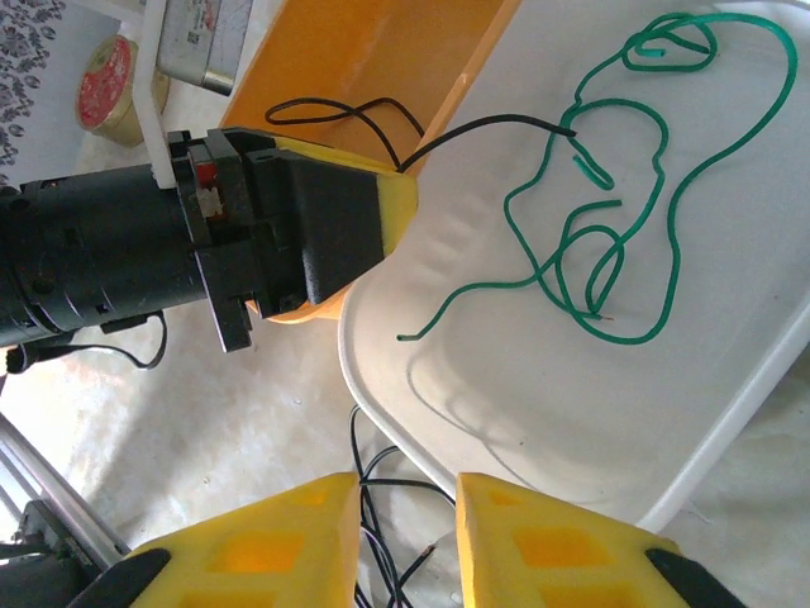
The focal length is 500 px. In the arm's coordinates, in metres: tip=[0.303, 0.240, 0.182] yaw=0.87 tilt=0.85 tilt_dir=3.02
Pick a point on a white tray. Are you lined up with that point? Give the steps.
White tray: pixel (506, 405)
Going straight down, the gripper lands at: (598, 453)
Gap right in the image ≈ -0.043 m
Gap up in the image ≈ 0.024 m
Image right, in the arm's axes = (cos(yaw), sin(yaw)) = (cos(0.87), sin(0.87)) = (0.645, 0.764)
Image up, in the arm's axes = (-sin(yaw), cos(yaw)) = (-0.764, 0.645)
Move = gap right * image right + gap up * image up = -0.043 * (0.645, 0.764) + 0.024 * (-0.764, 0.645) = (-0.046, -0.017) m
New position = tip + move = (0.303, 0.240) + (-0.046, -0.017) = (0.257, 0.223) m
Length of the move = sqrt((-0.046)^2 + (-0.017)^2) = 0.049 m
Lined up (within 0.02 m)? 0.049 >= 0.02, so no
